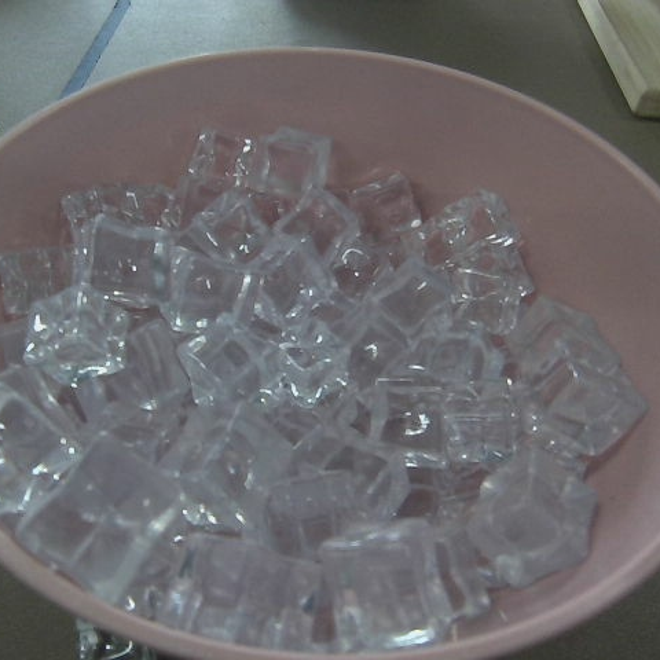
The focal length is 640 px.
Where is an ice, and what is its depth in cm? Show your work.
Location: (532, 512)
Edges: (495, 473), (572, 566)
Apparent span = √((572 - 495)² + (566 - 473)²) = 121 px
True span ≈ 3.0 cm
Depth = focal length · true span / apparent span = 640 · 3.0 / 121 = 15.9 cm
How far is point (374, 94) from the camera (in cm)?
23.0
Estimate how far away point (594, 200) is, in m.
0.197
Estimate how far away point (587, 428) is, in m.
0.173
